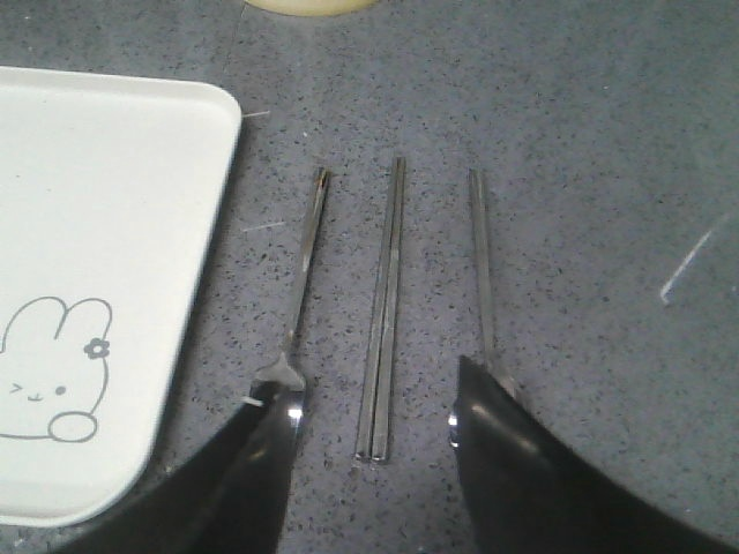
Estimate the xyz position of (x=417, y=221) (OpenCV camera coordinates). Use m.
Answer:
(0.030, -0.025, 0.327)

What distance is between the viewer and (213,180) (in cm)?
33.4

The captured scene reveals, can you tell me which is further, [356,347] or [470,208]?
[470,208]

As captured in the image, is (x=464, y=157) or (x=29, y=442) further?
(x=464, y=157)

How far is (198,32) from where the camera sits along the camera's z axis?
0.422 metres

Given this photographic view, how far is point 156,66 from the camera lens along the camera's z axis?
0.396 metres

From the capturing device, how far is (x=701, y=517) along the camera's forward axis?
0.240 meters

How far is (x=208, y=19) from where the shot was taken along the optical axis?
43.3 cm

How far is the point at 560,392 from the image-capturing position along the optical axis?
0.269 metres

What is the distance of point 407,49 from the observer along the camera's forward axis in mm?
424

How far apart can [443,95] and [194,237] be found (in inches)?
7.79

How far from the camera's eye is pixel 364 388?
10.41 inches

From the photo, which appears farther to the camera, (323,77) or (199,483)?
(323,77)

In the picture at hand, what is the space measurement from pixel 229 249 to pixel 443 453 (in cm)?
15.3

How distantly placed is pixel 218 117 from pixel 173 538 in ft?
1.087

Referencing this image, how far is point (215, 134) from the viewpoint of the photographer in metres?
0.356

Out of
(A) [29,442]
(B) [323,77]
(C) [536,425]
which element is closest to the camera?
(C) [536,425]

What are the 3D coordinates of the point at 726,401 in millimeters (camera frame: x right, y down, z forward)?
(170, 65, 271)

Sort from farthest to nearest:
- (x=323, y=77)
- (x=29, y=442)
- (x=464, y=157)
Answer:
(x=323, y=77) → (x=464, y=157) → (x=29, y=442)

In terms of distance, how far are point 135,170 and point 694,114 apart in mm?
368

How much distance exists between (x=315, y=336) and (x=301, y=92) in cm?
18.8

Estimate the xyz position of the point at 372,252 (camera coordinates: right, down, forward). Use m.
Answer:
(0.003, -0.006, 0.312)

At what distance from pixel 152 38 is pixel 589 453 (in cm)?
38.9
